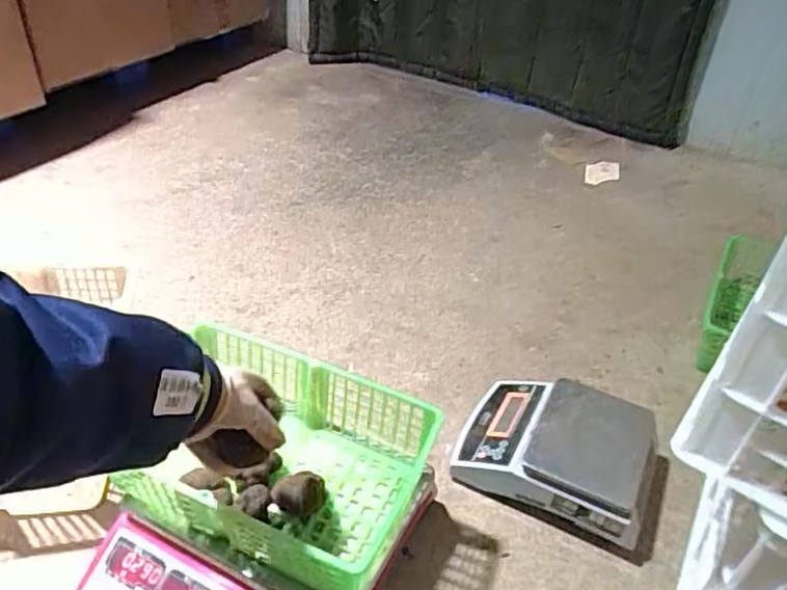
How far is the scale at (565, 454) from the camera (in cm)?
87.3
